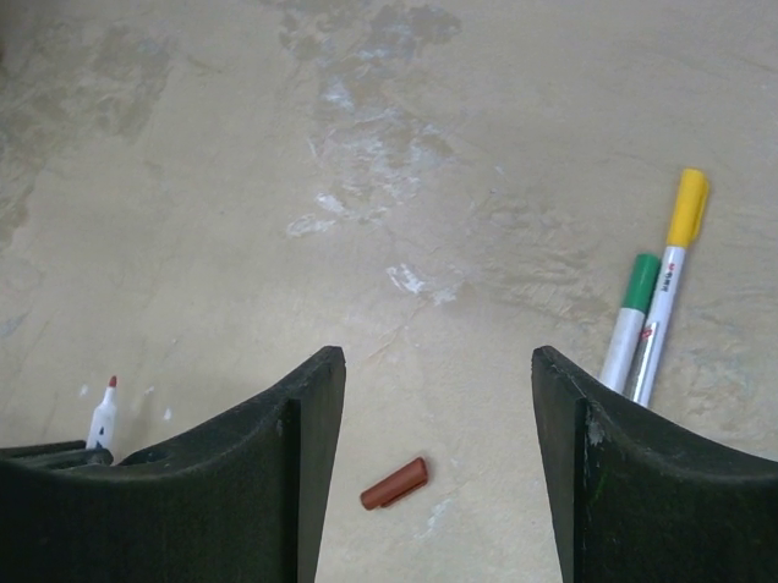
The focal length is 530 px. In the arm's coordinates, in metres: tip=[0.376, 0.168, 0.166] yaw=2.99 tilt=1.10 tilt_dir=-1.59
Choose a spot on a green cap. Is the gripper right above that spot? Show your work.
Green cap: pixel (647, 262)
Where the gripper would land: (508, 377)
Offset right in the image ≈ 0.076 m
Offset up in the image ≈ 0.058 m
Image right, in the arm's axes = (cos(yaw), sin(yaw)) = (cos(2.99), sin(2.99)) = (-0.989, 0.151)
Image up, in the arm's axes = (-sin(yaw), cos(yaw)) = (-0.151, -0.989)
Move = offset right × image right + offset up × image up = 0.076 × (-0.989, 0.151) + 0.058 × (-0.151, -0.989) = (-0.084, -0.046) m
New position = tip + move = (0.376, 0.168) + (-0.084, -0.046) = (0.292, 0.122) m
Distance to move = √((-0.084)² + (-0.046)²) = 0.096 m
Lined up (within 0.02 m)? 0.096 ≥ 0.02, so no
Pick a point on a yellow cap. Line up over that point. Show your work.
Yellow cap: pixel (690, 202)
Where the gripper would land: (508, 377)
Offset right in the image ≈ 0.100 m
Offset up in the image ≈ 0.088 m
Image right, in the arm's axes = (cos(yaw), sin(yaw)) = (cos(2.99), sin(2.99)) = (-0.989, 0.151)
Image up, in the arm's axes = (-sin(yaw), cos(yaw)) = (-0.151, -0.989)
Move = offset right × image right + offset up × image up = 0.100 × (-0.989, 0.151) + 0.088 × (-0.151, -0.989) = (-0.112, -0.072) m
New position = tip + move = (0.376, 0.168) + (-0.112, -0.072) = (0.264, 0.096) m
Distance to move = √((-0.112)² + (-0.072)²) = 0.133 m
Lined up before moving (within 0.02 m)? 0.133 ≥ 0.02, so no
